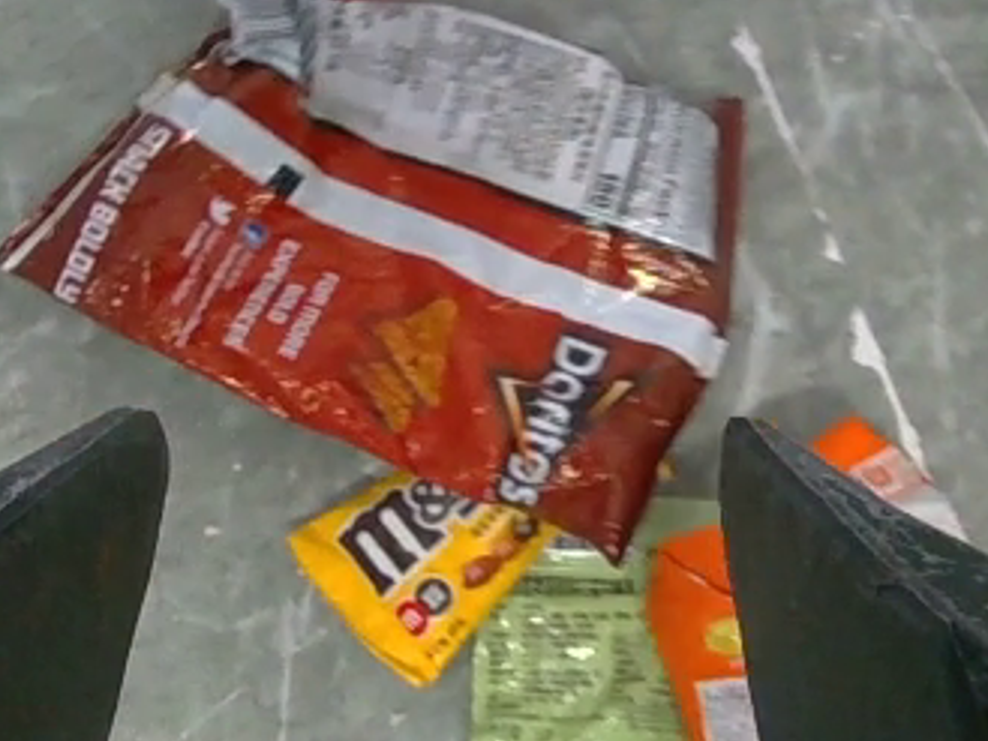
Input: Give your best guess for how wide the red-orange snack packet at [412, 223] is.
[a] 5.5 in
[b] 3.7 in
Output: [a]
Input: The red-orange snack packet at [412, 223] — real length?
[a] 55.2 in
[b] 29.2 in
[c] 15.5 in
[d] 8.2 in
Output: [d]
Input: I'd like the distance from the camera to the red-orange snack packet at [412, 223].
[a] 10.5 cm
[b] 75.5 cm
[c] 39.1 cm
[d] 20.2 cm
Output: [c]
